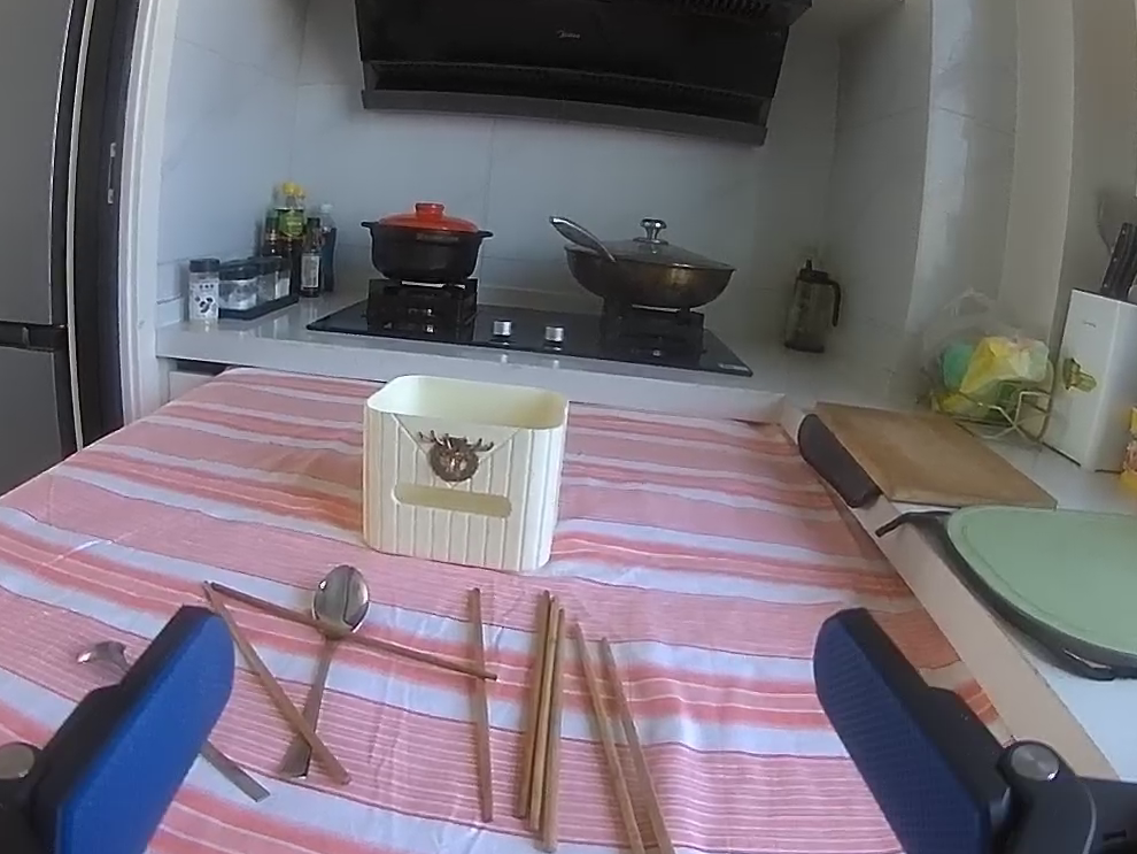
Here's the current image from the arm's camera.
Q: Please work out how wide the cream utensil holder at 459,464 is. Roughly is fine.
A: 16cm
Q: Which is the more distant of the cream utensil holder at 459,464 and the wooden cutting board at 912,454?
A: the wooden cutting board
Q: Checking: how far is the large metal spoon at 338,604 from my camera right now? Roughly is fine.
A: 47cm
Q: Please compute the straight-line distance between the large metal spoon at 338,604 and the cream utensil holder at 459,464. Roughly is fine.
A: 15cm
